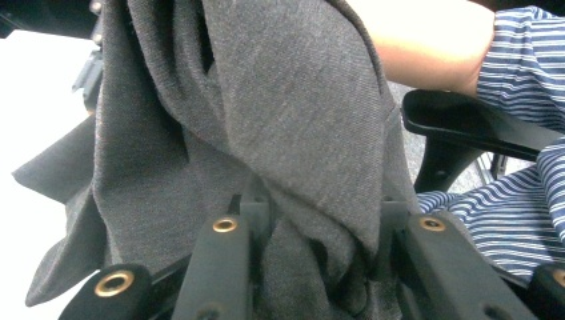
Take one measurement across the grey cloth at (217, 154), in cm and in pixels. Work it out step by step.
Real size ≈ 11.2 cm
Endpoints: (94, 147), (406, 166)
Size in pixels = sqrt((406 - 94)^2 + (166 - 147)^2) = 313 px
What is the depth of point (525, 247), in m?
0.281
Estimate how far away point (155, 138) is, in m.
0.107
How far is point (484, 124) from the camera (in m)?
0.414
